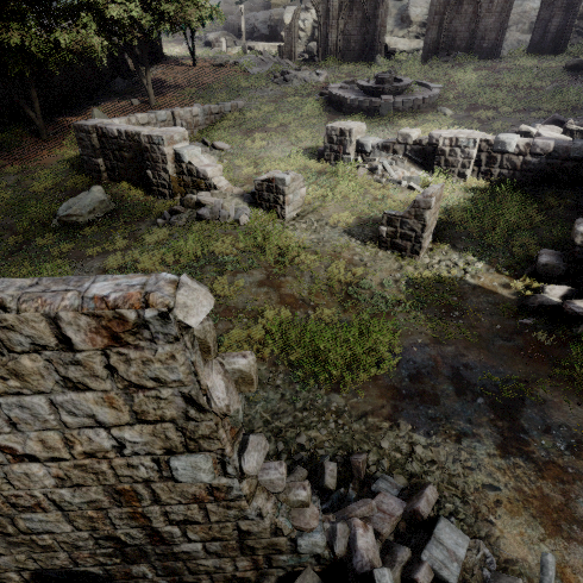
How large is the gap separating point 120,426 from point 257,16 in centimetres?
6383

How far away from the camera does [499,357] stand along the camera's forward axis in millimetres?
8442

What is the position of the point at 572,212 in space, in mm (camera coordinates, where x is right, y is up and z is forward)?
(8782, 2416, 12368)

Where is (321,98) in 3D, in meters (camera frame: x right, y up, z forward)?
(1.86, 12.02, 24.94)

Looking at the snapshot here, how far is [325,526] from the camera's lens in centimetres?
475

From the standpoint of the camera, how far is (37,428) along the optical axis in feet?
9.91

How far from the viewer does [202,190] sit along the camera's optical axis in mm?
15178

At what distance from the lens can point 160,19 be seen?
23.6m

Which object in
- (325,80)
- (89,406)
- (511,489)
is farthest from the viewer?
(325,80)

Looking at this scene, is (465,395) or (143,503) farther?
(465,395)

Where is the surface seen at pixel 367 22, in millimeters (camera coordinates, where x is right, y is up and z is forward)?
(5894, 21090, 31893)

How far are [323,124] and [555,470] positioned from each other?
63.5ft

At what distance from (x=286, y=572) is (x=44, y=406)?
3.81 meters

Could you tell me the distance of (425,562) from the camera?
15.6 ft

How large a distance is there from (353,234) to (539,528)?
29.3 ft

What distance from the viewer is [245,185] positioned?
1629cm

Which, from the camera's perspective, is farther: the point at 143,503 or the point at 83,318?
the point at 143,503

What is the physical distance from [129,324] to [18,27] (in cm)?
2372

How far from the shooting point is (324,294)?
401 inches

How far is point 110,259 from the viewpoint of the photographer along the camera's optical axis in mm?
11117

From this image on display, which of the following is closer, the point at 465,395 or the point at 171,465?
the point at 171,465

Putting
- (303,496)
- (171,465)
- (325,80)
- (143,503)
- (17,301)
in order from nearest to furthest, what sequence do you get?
(17,301), (171,465), (143,503), (303,496), (325,80)

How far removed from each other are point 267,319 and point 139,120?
14.8 meters
